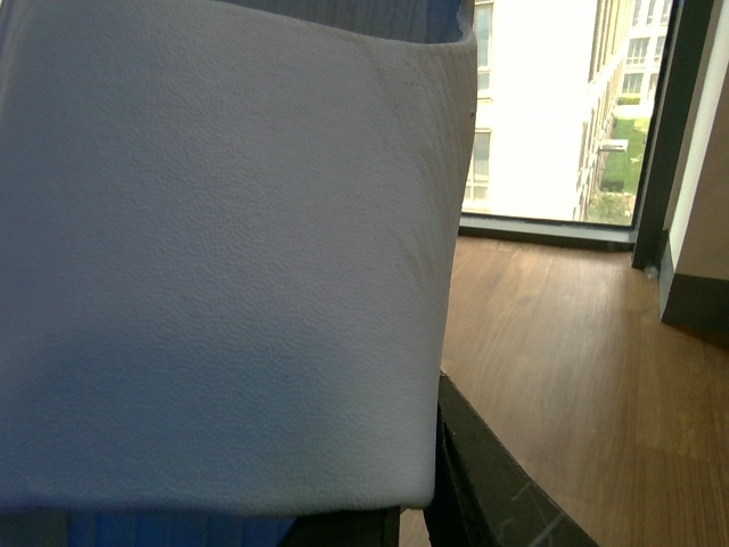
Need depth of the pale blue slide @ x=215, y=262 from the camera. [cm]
roughly 6.1 centimeters
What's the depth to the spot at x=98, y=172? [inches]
roughly 2.4 inches
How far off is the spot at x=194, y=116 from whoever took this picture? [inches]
roughly 2.4 inches
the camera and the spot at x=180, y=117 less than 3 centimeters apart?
nope
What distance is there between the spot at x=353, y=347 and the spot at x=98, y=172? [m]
roughly 0.042 meters
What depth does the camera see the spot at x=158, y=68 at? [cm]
roughly 6.1 centimeters
